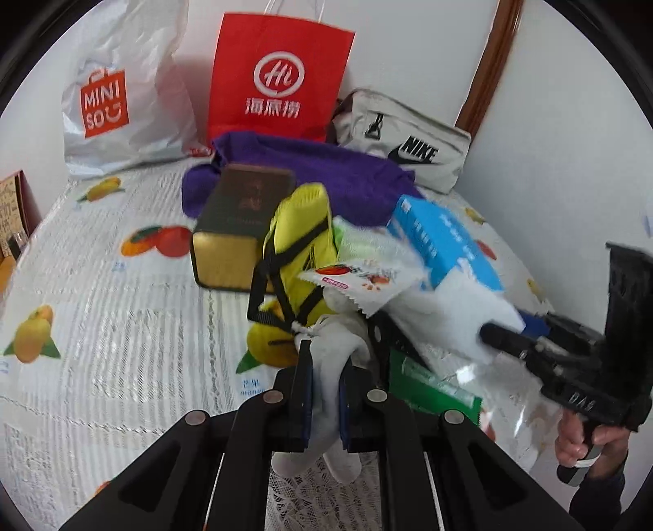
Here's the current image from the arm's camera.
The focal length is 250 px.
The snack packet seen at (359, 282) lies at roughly 5.4 in from the camera.
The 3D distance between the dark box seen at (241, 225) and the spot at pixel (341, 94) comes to 20.2 in.
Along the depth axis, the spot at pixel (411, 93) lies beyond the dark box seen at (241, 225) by 13.2 in.
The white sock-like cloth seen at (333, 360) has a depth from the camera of 3.8 in.
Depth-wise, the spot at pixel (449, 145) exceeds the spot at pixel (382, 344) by 11.9 in.
